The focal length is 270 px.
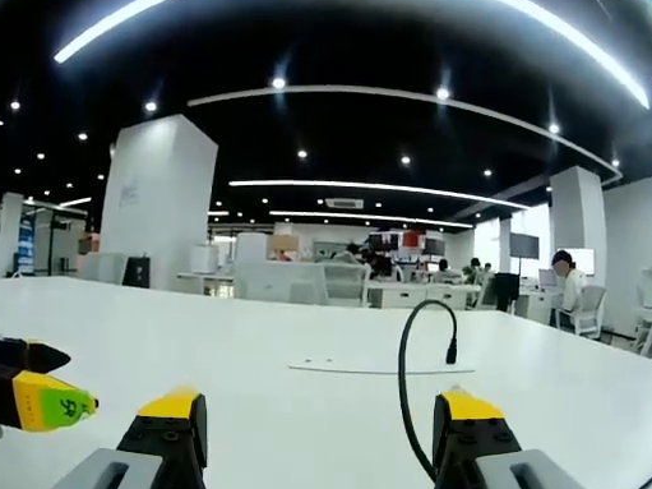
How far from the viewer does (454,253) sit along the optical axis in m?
5.603

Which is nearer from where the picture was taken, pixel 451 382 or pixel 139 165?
pixel 451 382

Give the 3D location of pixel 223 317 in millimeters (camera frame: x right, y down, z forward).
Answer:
(-271, 191, 663)

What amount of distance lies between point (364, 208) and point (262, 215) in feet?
6.638

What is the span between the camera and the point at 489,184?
469.6cm

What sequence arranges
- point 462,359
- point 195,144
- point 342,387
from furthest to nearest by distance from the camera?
point 195,144 > point 462,359 > point 342,387

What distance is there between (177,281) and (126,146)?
1.776 m

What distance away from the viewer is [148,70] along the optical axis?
2022 mm

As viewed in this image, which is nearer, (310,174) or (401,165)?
(401,165)

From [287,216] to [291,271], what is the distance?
4.221m

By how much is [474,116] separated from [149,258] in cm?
421.3

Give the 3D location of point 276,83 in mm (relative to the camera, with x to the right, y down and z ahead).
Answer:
(-450, -1526, 2194)

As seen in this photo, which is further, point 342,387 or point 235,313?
point 235,313

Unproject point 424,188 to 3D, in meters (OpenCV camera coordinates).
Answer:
(1.910, -1.112, 4.956)

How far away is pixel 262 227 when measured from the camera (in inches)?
211.80

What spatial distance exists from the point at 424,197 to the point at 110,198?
5.243 meters

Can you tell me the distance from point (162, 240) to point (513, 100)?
13.810ft

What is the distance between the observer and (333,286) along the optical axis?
2.230m

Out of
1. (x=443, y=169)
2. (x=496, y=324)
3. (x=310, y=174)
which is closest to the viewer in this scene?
(x=496, y=324)

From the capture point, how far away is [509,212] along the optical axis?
17.304 feet

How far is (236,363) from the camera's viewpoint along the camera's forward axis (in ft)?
1.198

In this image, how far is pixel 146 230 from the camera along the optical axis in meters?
2.330

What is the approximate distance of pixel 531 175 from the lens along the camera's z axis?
390.7 centimetres
